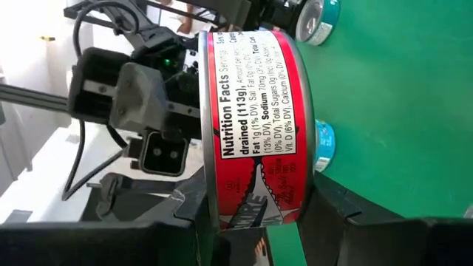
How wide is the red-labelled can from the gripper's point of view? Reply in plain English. Looks like 3.2 centimetres.
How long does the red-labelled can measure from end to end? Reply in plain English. 6.7 centimetres end to end.
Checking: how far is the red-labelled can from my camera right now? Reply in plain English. Somewhere near 6.8 centimetres.
